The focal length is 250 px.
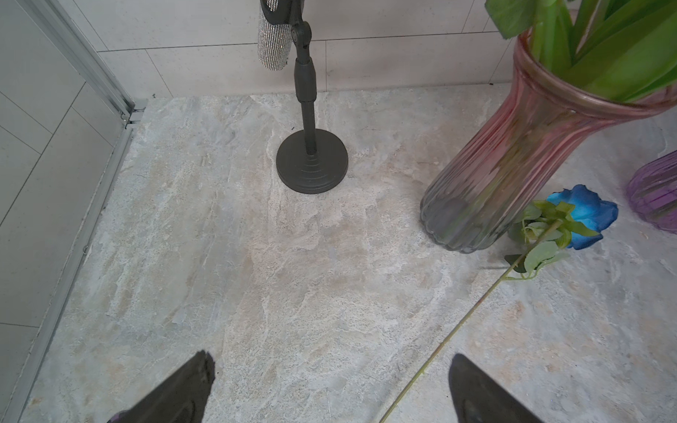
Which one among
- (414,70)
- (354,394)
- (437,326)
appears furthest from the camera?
(414,70)

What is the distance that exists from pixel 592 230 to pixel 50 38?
737mm

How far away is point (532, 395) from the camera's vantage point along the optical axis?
0.855ft

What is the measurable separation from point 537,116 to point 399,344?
0.239m

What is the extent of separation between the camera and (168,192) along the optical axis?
36.6cm

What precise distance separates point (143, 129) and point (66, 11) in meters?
0.165

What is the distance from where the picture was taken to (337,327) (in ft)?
0.938

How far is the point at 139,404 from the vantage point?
0.063 meters

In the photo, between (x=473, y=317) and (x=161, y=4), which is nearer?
(x=473, y=317)

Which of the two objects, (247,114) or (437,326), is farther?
(247,114)

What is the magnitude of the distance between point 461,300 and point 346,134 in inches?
11.52

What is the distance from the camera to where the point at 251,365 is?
265mm

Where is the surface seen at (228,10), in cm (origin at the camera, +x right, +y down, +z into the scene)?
(-17.0, -28.8, 38.3)

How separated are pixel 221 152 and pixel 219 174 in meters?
0.043

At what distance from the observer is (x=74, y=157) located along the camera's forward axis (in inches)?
14.08

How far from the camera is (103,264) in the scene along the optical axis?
0.313 metres

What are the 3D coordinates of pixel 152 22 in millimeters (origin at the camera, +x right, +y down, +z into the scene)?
(-288, -275, 383)

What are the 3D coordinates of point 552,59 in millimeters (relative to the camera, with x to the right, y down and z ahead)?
(142, -95, 173)

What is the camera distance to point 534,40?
0.547ft

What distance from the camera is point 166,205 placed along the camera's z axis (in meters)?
0.356

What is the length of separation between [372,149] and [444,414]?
339 millimetres

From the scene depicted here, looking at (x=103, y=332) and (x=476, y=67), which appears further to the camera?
(x=476, y=67)

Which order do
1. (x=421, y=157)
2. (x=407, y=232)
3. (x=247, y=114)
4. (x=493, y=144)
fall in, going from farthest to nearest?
1. (x=247, y=114)
2. (x=421, y=157)
3. (x=407, y=232)
4. (x=493, y=144)
